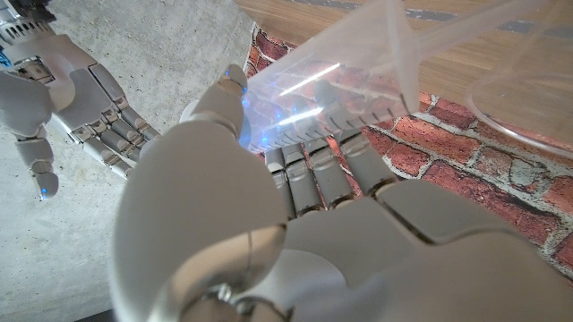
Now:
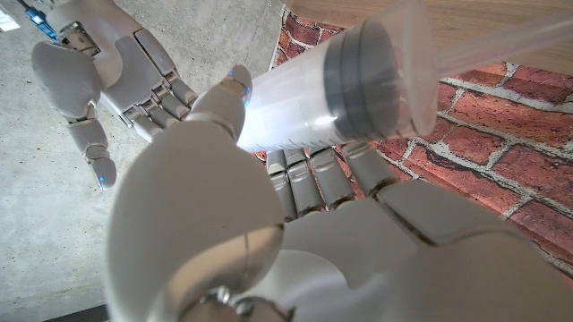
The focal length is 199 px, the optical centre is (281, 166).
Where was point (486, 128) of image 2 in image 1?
[418, 146]
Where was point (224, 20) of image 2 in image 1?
[194, 31]
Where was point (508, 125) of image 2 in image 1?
[432, 144]
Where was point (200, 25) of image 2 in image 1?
[170, 34]
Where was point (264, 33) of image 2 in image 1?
[235, 47]
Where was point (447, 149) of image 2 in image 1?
[389, 162]
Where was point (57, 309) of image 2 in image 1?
out of view
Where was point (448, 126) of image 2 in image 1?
[391, 143]
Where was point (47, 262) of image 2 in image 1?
out of view
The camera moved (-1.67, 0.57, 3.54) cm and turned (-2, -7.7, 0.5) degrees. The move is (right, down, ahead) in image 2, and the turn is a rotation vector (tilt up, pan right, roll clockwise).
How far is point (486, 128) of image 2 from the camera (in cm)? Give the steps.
Match in image 1: (418, 146)
Lens distortion: small
Without the rotation = (418, 146) rotated by (2, 7.7, -0.5) degrees = (462, 135)
Disparity in x = 462 - 486 = -24 px
Pixels from centre = 462 - 281 = 181 px
Depth = (focal length * move right - pixels from centre * move ahead) / disparity = (199 * (-1.67) - 181 * 3.54) / (-24) = (-332.33 - 640.74) / (-24) = -973.07 / (-24) = 40.5 cm
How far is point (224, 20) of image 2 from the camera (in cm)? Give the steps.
Match in image 1: (194, 31)
Lens distortion: small, but non-square pixels can throw off triangulation
Depth: about 71.8 cm
